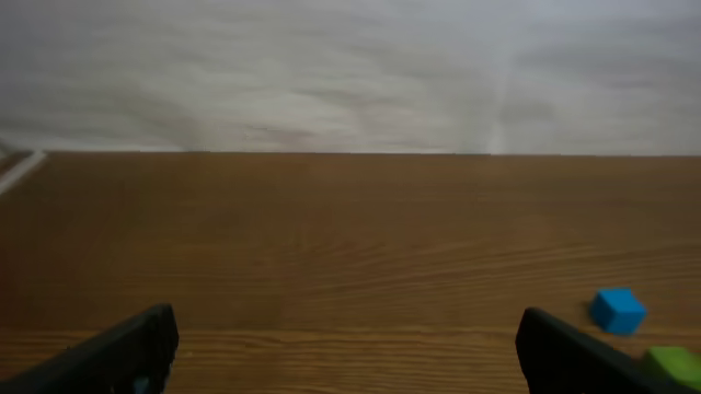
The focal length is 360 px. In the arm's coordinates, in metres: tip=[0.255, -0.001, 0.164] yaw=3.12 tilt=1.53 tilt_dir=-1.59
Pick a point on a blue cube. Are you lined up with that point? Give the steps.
Blue cube: at (617, 311)
Spot straight below the gripper: below the picture
Error right in the picture: about 0.223 m
Error up in the picture: about 0.157 m
Picture right, in the arm's axes = (cos(yaw), sin(yaw)) = (cos(3.12), sin(3.12)) = (-1.000, 0.022)
Picture up, in the arm's axes = (-sin(yaw), cos(yaw)) = (-0.022, -1.000)
Move = error right * picture right + error up * picture up = 0.223 * (-1.000, 0.022) + 0.157 * (-0.022, -1.000) = (-0.226, -0.152) m
Target = tip + move = (0.255, -0.001) + (-0.226, -0.152) = (0.029, -0.153) m
Distance to move = sqrt((-0.226)^2 + (-0.152)^2) = 0.272 m
Lined up (within 0.02 m)? 0.272 >= 0.02, so no
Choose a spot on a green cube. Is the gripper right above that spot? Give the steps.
Green cube: at (670, 362)
Spot straight below the gripper: below the picture
Error right in the picture: about 0.229 m
Error up in the picture: about 0.109 m
Picture right, in the arm's axes = (cos(yaw), sin(yaw)) = (cos(3.12), sin(3.12)) = (-1.000, 0.022)
Picture up, in the arm's axes = (-sin(yaw), cos(yaw)) = (-0.022, -1.000)
Move = error right * picture right + error up * picture up = 0.229 * (-1.000, 0.022) + 0.109 * (-0.022, -1.000) = (-0.231, -0.104) m
Target = tip + move = (0.255, -0.001) + (-0.231, -0.104) = (0.024, -0.105) m
Distance to move = sqrt((-0.231)^2 + (-0.104)^2) = 0.253 m
Lined up (within 0.02 m)? 0.253 >= 0.02, so no
